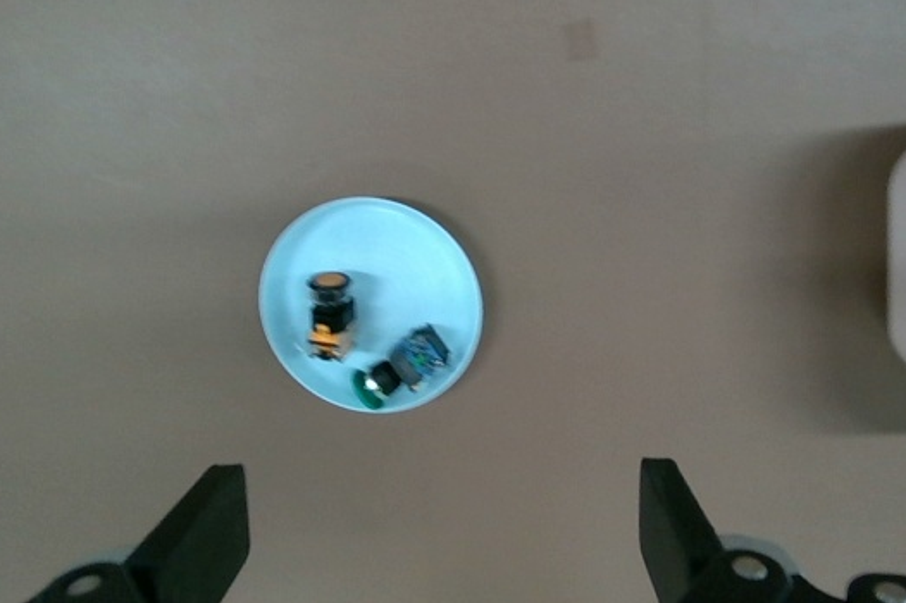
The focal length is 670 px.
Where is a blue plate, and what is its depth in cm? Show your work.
Location: (412, 276)
Edges: (260, 304), (481, 304)
Apparent size = 481 - 260 = 221 px
Actual size ~ 18.6 cm
Distance from the camera = focal length * actual size / apparent size = 670 * 18.6 / 221 = 56.4 cm
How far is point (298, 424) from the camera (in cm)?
59.5
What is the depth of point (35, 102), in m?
0.561
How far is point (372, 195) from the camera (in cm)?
55.2
